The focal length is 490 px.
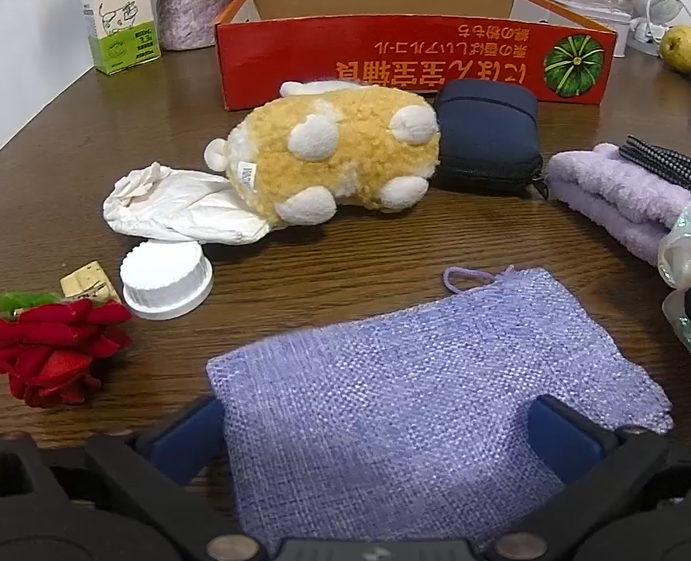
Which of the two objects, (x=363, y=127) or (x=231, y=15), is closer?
(x=363, y=127)

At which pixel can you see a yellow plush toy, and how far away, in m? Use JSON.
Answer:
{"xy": [335, 154], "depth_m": 0.202}

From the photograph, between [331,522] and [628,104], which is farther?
[628,104]

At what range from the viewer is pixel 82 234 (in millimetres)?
247

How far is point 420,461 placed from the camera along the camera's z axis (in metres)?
0.139

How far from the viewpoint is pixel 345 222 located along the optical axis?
242 mm

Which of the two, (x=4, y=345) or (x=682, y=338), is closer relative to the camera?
(x=4, y=345)

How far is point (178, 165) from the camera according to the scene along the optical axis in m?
0.302

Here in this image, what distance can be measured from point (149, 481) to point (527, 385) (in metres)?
0.123

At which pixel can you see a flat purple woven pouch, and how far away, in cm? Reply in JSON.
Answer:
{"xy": [414, 404], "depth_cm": 15.4}

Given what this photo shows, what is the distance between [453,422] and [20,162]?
0.385 m

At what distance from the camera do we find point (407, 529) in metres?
0.121

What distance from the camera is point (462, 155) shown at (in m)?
0.244

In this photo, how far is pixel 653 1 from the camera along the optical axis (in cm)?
53.4

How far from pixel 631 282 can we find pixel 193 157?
0.882ft

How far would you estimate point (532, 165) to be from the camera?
0.242 meters

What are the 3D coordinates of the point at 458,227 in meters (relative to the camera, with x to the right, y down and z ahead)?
(0.055, -0.026, 0.237)

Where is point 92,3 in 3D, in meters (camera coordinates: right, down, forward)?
(-0.292, -0.311, 0.440)

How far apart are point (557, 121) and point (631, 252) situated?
0.593 ft

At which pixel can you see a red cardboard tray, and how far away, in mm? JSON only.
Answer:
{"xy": [414, 55], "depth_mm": 343}
